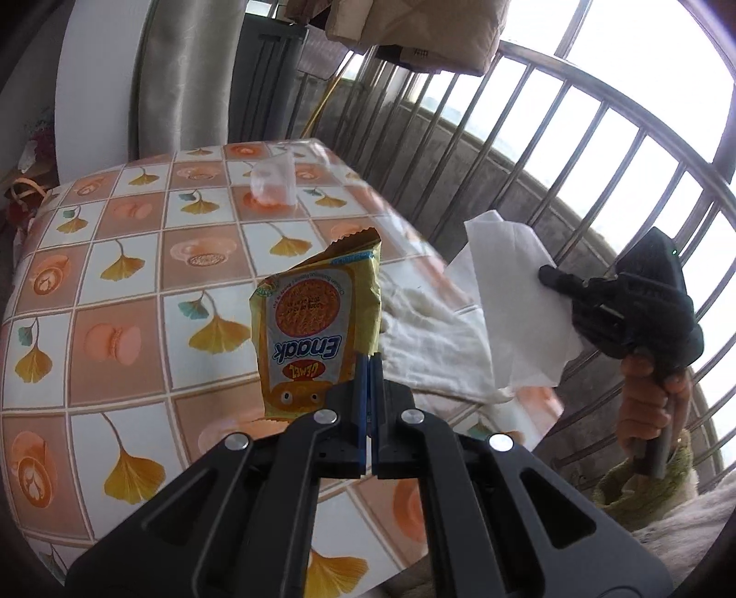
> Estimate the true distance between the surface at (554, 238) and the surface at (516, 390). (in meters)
My estimate is 0.801 meters.
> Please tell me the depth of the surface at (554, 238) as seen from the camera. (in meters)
Around 0.827 meters.
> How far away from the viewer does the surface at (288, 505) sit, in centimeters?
The surface at (288, 505) sits about 4.4 centimeters away.
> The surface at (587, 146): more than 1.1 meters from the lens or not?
no
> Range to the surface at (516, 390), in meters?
The depth is 0.269 meters.
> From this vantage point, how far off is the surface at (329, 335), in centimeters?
I'd say 13.0 centimeters.
